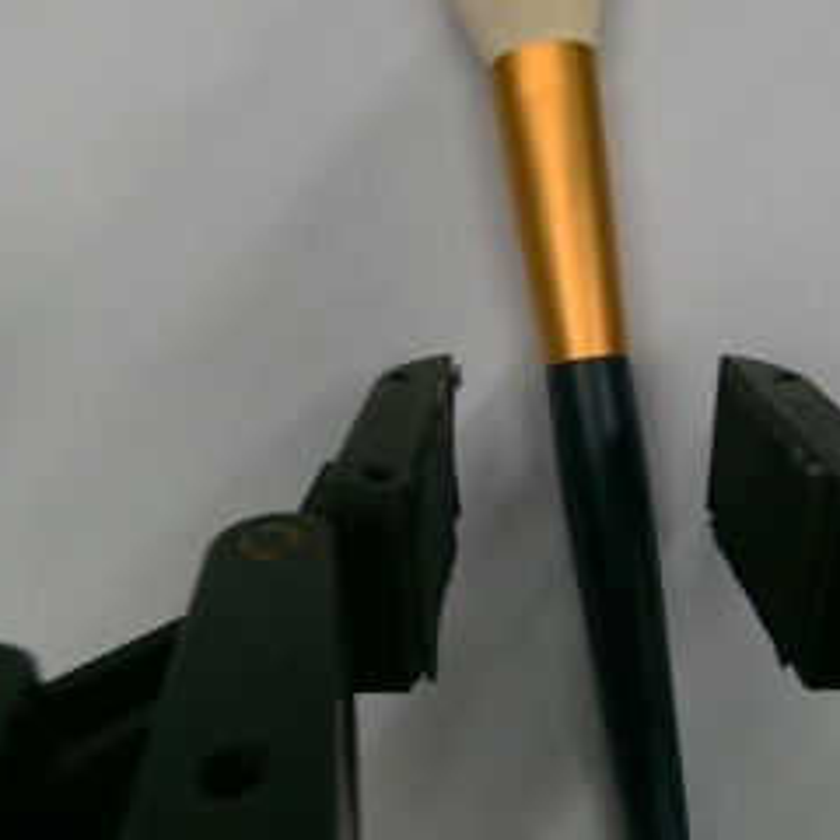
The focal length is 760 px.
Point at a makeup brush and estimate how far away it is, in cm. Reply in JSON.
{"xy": [533, 36], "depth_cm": 10.7}
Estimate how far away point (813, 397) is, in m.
0.088
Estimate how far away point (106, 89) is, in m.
0.118
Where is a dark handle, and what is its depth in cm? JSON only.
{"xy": [593, 411], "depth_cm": 10.7}
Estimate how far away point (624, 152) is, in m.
0.121
